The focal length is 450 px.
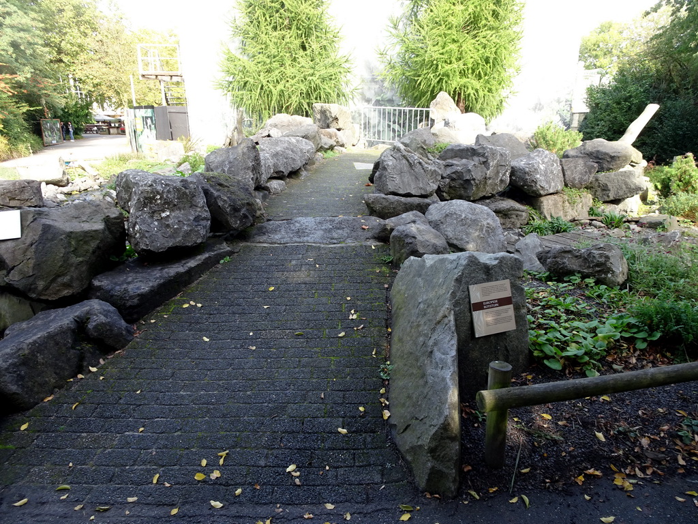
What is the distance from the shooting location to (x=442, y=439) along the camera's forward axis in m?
2.64

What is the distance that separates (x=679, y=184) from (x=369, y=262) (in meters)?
9.25

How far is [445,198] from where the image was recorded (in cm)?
717

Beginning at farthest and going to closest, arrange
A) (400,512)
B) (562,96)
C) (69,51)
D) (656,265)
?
(69,51) > (562,96) > (656,265) > (400,512)

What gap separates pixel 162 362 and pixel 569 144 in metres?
10.5

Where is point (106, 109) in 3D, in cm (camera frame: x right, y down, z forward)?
(-2049, -1288, 3766)

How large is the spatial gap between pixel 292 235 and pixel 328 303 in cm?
174

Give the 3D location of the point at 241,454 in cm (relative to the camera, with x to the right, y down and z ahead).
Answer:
(-72, 128, 298)

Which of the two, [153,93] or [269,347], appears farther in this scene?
[153,93]

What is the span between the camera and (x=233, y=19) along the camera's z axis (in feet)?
51.3

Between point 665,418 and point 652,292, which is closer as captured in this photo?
point 665,418

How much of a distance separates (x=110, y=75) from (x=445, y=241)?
32.6 metres

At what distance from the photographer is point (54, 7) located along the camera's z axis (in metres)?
23.1

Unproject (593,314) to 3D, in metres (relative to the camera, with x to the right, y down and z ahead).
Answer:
(2.23, 0.48, 4.06)

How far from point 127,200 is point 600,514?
5.06 m

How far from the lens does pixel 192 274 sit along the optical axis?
497 cm

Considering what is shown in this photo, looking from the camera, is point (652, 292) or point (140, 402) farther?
point (652, 292)

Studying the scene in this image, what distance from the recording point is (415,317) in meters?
3.48

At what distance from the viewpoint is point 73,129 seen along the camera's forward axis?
28.6 meters

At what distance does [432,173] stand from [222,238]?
3.29 metres

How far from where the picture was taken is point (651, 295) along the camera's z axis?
4.39m

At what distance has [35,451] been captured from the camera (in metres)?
3.04

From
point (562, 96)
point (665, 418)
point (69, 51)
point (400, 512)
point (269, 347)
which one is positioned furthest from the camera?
point (69, 51)
